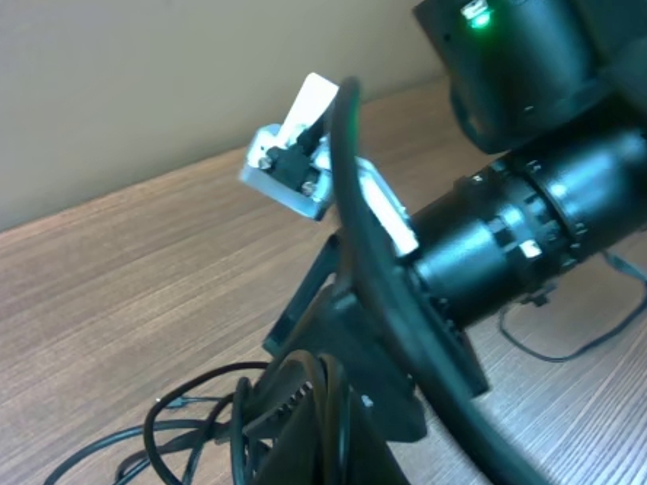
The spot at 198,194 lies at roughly 56.5 cm from the camera.
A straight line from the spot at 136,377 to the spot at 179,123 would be 28.6 cm long.
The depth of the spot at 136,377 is 42.4 cm.
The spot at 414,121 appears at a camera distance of 75.1 cm.
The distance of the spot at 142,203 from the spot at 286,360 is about 41.1 cm.
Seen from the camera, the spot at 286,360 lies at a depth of 18.6 cm.
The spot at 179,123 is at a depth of 54.8 cm.
